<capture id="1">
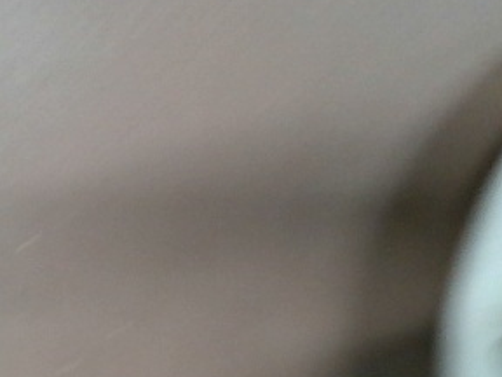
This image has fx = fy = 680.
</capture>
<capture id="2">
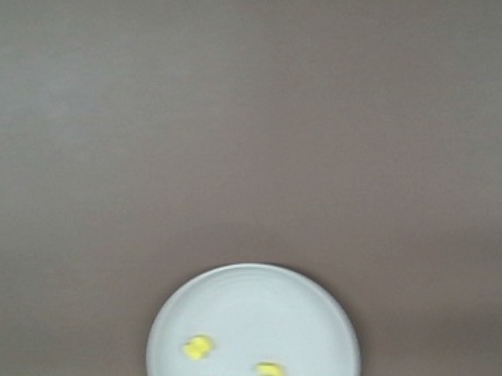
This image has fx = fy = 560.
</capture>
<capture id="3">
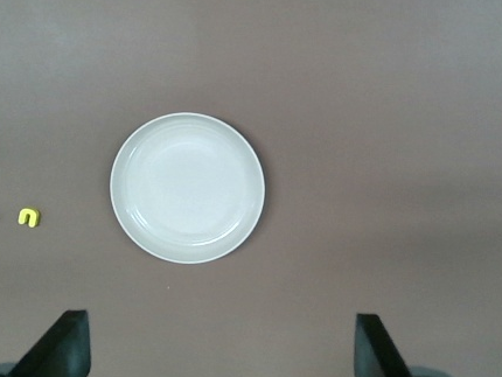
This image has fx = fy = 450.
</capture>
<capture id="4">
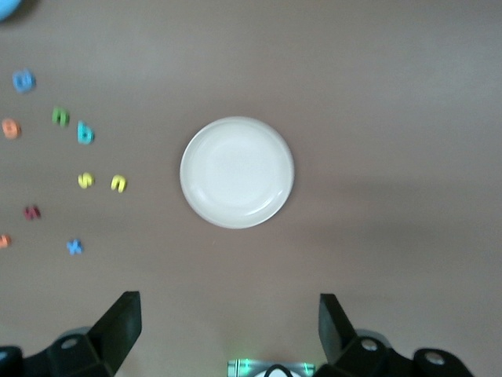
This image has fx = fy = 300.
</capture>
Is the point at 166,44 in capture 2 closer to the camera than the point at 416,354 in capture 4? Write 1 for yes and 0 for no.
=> 0
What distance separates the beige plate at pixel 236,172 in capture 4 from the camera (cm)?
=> 55.7 cm
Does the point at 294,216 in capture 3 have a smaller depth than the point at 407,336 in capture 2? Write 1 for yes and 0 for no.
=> 0
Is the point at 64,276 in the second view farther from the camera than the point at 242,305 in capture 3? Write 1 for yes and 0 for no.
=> 0
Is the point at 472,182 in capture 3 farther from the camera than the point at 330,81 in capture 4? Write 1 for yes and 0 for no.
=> 1
